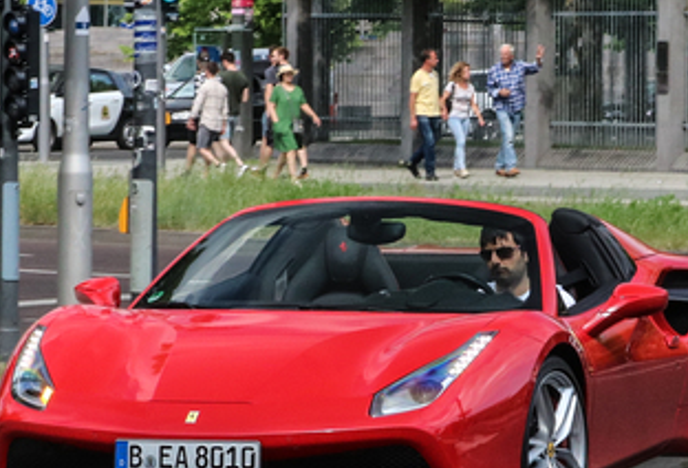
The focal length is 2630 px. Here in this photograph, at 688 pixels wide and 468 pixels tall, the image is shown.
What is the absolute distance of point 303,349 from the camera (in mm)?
8689

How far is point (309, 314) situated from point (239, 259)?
64 centimetres

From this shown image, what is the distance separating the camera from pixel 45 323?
364 inches

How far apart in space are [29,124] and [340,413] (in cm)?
680

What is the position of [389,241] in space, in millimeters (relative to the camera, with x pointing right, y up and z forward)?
(166, -28, 9644)

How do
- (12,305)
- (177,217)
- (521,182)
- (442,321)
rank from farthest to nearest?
(521,182)
(177,217)
(12,305)
(442,321)

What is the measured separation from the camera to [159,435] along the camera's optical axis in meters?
8.44

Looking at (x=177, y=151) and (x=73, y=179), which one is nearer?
(x=73, y=179)

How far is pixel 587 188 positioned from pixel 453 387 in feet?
89.9

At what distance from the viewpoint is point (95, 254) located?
26.5 m

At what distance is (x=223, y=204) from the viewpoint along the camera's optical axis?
29.7 metres

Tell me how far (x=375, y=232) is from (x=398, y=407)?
1.30m

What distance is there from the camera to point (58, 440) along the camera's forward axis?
28.3 ft

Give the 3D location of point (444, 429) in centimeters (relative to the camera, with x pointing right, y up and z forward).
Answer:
(32, -62, 839)

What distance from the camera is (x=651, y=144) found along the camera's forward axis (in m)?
42.6

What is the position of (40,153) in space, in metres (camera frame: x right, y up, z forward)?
(-4.90, 1.30, 42.66)

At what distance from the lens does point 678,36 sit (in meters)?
41.7

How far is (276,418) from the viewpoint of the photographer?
8.40 meters

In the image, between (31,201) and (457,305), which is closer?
(457,305)

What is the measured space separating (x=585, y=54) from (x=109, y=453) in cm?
3546

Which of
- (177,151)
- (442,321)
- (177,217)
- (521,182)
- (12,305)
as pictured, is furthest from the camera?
(177,151)

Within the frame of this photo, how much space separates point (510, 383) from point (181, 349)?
1100 millimetres

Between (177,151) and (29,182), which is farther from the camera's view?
(177,151)
